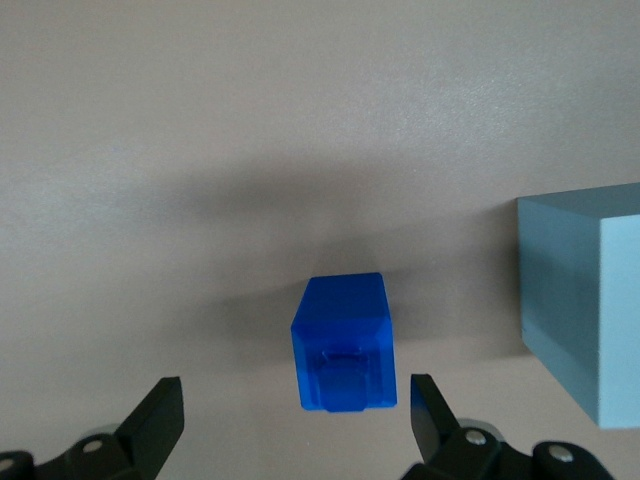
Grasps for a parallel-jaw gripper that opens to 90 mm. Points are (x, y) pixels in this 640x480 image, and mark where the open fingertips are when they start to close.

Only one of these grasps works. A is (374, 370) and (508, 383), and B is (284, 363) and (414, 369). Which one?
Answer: B

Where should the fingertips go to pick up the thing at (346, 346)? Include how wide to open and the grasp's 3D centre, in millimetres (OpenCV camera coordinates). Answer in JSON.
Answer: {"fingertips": [[278, 347], [414, 340]], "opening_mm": 67, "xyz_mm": [10, 51, 191]}

